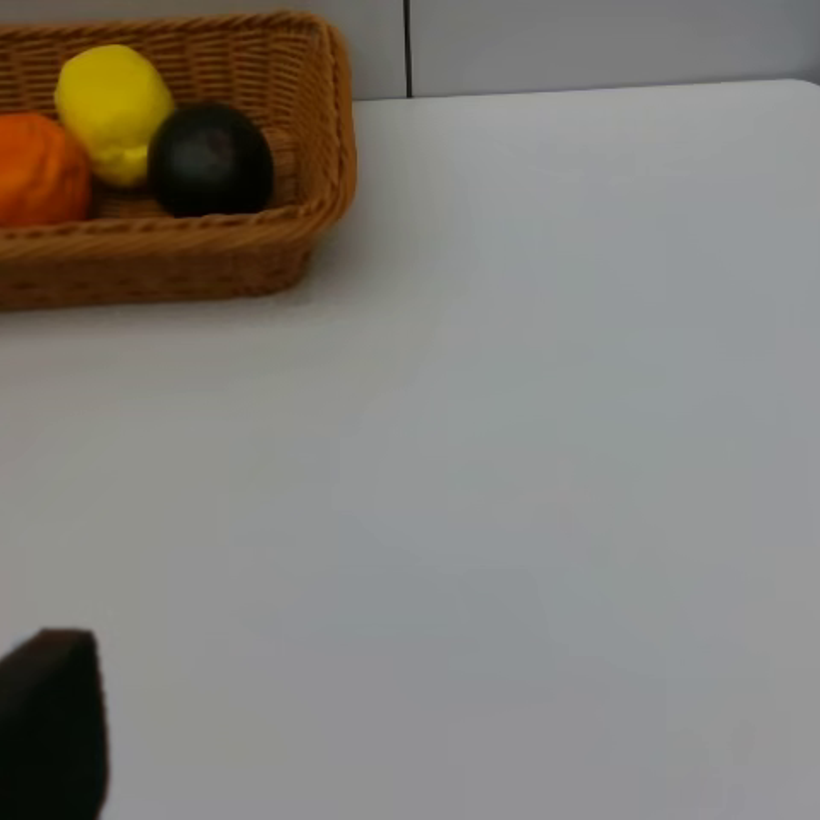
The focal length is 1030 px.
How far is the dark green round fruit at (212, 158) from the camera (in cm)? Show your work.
True size ≈ 6.1 cm
Edges: (148, 163), (270, 155)
Size in the image = √((270 - 148)² + (163 - 155)²) = 122 px
Depth = focal length · true size / size in the image = 1030 · 6.1 / 122 = 51.5 cm
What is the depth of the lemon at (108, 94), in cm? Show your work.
True size ≈ 6.5 cm
Edges: (82, 53), (146, 154)
Size in the image = √((146 - 82)² + (154 - 53)²) = 120 px
Depth = focal length · true size / size in the image = 1030 · 6.5 / 120 = 55.8 cm
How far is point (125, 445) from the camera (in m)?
0.47
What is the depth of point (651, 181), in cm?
59.7
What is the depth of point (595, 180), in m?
0.60
